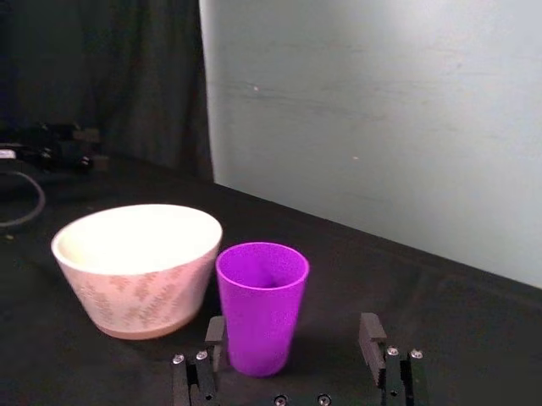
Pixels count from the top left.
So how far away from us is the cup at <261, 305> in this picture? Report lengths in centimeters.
Estimated at 21.3cm.

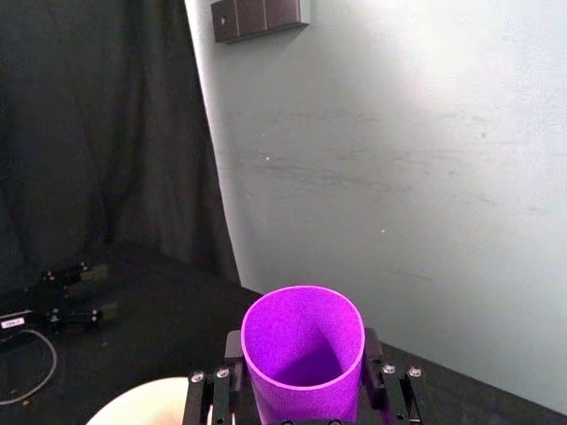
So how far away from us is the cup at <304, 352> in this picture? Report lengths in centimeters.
Estimated at 17.5cm.

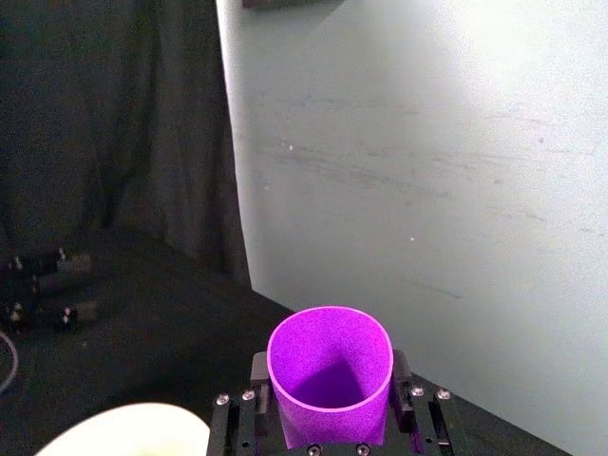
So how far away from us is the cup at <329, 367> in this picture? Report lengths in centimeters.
Estimated at 17.3cm.

